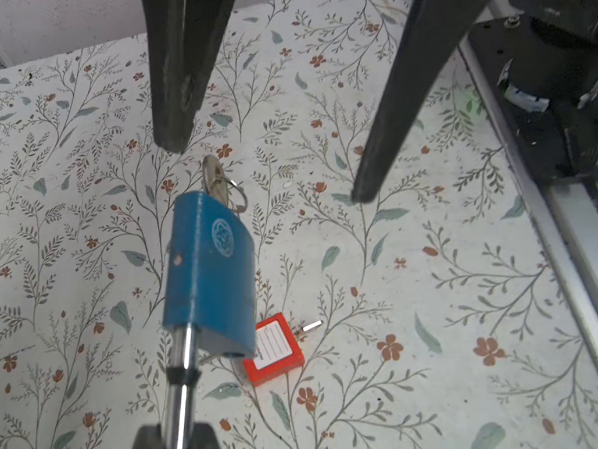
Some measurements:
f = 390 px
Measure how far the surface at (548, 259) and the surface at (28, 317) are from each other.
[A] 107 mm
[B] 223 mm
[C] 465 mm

[C] 465 mm

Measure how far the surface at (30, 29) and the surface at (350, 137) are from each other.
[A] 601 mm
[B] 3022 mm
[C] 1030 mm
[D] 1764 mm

[A] 601 mm

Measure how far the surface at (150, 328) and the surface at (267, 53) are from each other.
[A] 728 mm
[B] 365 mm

[B] 365 mm

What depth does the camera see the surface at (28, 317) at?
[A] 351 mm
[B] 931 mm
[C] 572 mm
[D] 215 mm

[A] 351 mm

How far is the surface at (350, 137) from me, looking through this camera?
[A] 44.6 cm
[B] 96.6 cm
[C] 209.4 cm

[A] 44.6 cm

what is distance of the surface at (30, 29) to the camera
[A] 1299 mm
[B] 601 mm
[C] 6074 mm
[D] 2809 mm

[B] 601 mm

